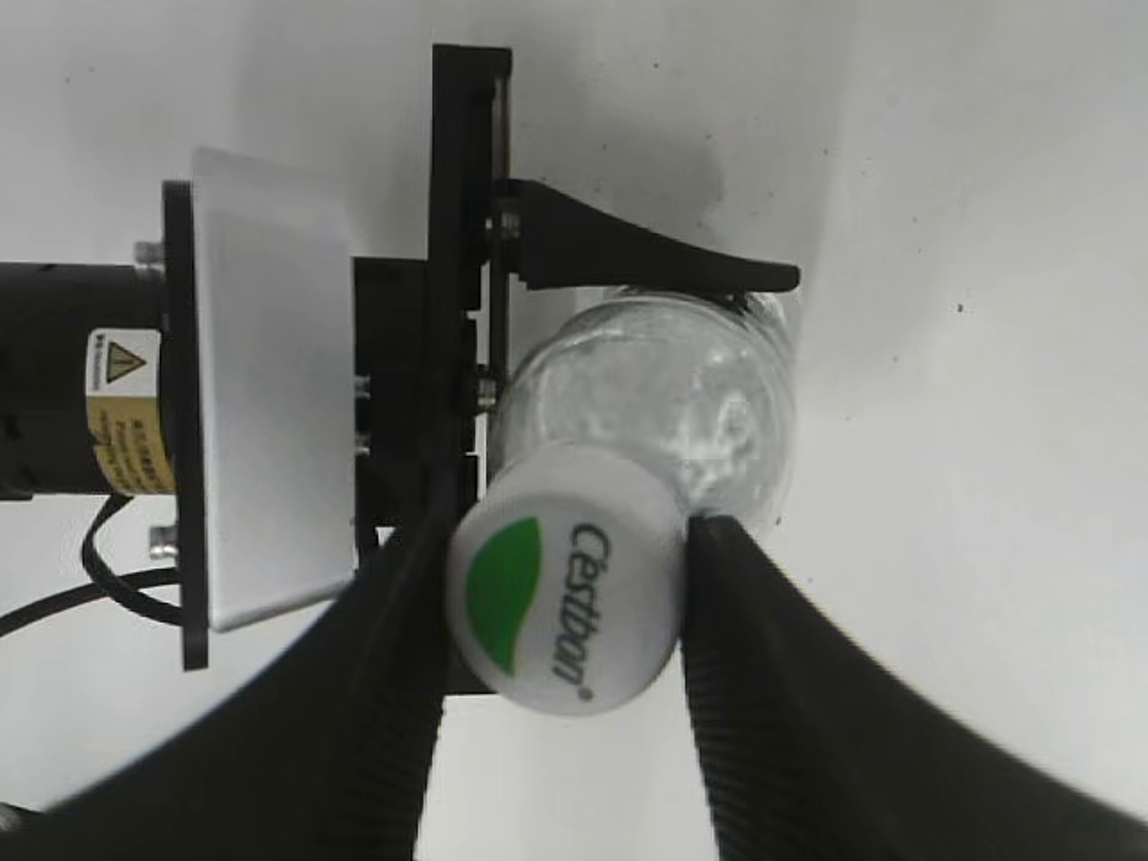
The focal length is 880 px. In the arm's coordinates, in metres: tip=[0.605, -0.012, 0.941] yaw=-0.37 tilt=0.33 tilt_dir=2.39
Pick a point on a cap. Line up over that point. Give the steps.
Cap: at (565, 601)
Spot straight below the gripper: (570, 582)
Error right in the image: about 0.004 m
Error up in the image: about 0.005 m, ignoring height (the point only appears below the landing spot because of the viewpoint)
Image right, in the arm's axes = (cos(yaw), sin(yaw)) = (cos(-0.37), sin(-0.37)) = (0.932, -0.362)
Image up, in the arm's axes = (-sin(yaw), cos(yaw)) = (0.362, 0.932)
Move = error right * image right + error up * image up = 0.004 * (0.932, -0.362) + 0.005 * (0.362, 0.932) = (0.006, 0.003) m
Goal = tip + move = (0.605, -0.012) + (0.006, 0.003) = (0.611, -0.009) m
Distance to move = sqrt(0.006^2 + 0.003^2) = 0.007 m
Lined up already (within 0.02 m)? 0.007 < 0.02, so yes
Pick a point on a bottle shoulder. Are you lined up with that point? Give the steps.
Bottle shoulder: at (664, 384)
Spot straight below the gripper: (570, 582)
Error right in the image: about 0.002 m
Error up in the image: about 0.012 m
Image right, in the arm's axes = (cos(yaw), sin(yaw)) = (cos(-0.37), sin(-0.37)) = (0.932, -0.362)
Image up, in the arm's axes = (-sin(yaw), cos(yaw)) = (0.362, 0.932)
Move = error right * image right + error up * image up = 0.002 * (0.932, -0.362) + 0.012 * (0.362, 0.932) = (0.006, 0.010) m
Goal = tip + move = (0.605, -0.012) + (0.006, 0.010) = (0.611, -0.002) m
Distance to move = sqrt(0.006^2 + 0.010^2) = 0.012 m
Lined up (within 0.02 m)? 0.012 < 0.02, so yes
